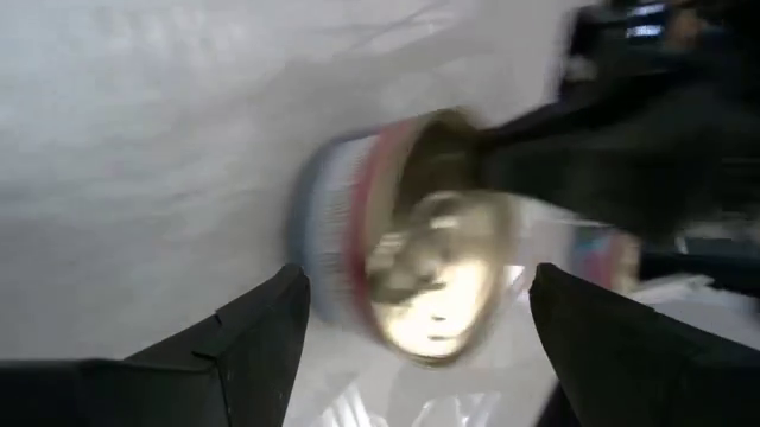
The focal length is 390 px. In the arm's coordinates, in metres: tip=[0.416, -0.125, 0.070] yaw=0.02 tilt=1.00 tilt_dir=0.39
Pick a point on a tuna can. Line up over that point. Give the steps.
Tuna can: pixel (399, 244)
Spot straight below the gripper: (402, 282)
Error right in the picture ≈ 0.000 m
Error up in the picture ≈ 0.011 m
Picture right, in the arm's axes = (cos(yaw), sin(yaw)) = (cos(0.02), sin(0.02)) = (1.000, 0.020)
Picture up, in the arm's axes = (-sin(yaw), cos(yaw)) = (-0.020, 1.000)
Move = error right · picture right + error up · picture up = 0.000 · (1.000, 0.020) + 0.011 · (-0.020, 1.000) = (0.000, 0.011) m
Goal = tip + move = (0.416, -0.125) + (0.000, 0.011) = (0.416, -0.114) m
Length of the move = √(0.000² + 0.011²) = 0.011 m
Lined up to begin with (within 0.02 m)? 0.011 < 0.02, so yes
